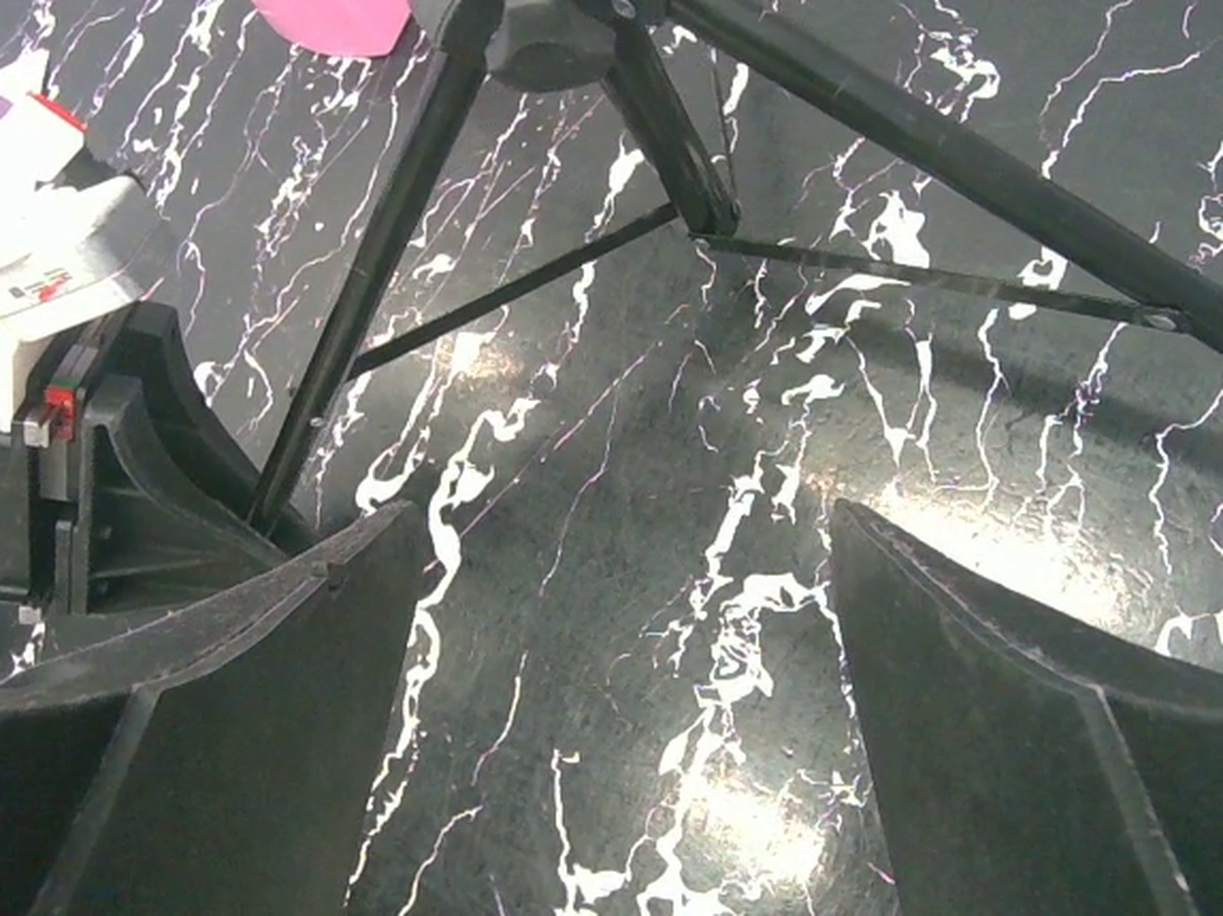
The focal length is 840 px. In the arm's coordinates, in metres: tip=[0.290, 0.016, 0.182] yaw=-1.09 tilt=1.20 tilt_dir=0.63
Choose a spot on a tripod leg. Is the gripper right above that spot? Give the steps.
Tripod leg: pixel (452, 84)
Spot straight below the gripper: (786, 603)
Gap right in the picture ≈ -0.045 m
Gap up in the picture ≈ 0.108 m
Picture right, in the arm's axes = (cos(yaw), sin(yaw)) = (cos(-1.09), sin(-1.09)) = (0.462, -0.887)
Picture up, in the arm's axes = (-sin(yaw), cos(yaw)) = (0.887, 0.462)
Move = gap right × picture right + gap up × picture up = -0.045 × (0.462, -0.887) + 0.108 × (0.887, 0.462) = (0.075, 0.090) m
Goal = tip + move = (0.290, 0.016) + (0.075, 0.090) = (0.365, 0.106) m
Distance to move = √(0.075² + 0.090²) = 0.117 m
Lined up (within 0.02 m)? 0.117 ≥ 0.02, so no
